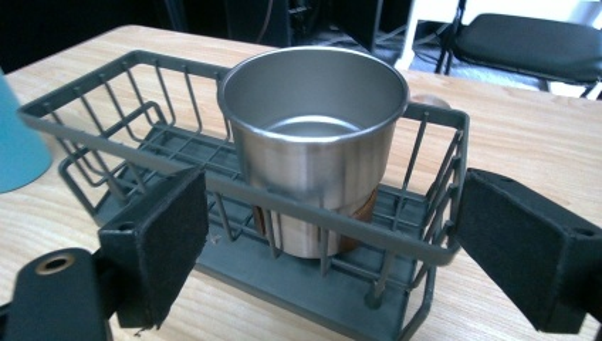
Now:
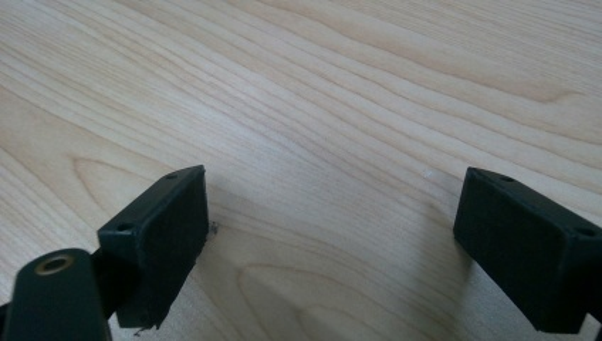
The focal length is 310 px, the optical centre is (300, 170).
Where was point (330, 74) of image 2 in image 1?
out of view
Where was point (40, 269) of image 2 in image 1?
on the gripper
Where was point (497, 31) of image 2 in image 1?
out of view
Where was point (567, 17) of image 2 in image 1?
out of view
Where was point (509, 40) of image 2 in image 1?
out of view
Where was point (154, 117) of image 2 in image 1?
out of view
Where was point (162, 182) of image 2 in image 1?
on the gripper
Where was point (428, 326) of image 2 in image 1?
out of view
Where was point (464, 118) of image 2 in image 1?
out of view
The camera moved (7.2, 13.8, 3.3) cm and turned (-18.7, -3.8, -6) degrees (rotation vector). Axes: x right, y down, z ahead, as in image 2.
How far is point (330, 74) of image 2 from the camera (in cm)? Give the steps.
In image 1: out of view, so can't triangulate
Depth by eye ≈ 13.4 cm
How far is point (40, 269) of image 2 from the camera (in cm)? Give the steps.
In image 1: it moves with the camera, so can't triangulate
Depth by eye ≈ 5.5 cm
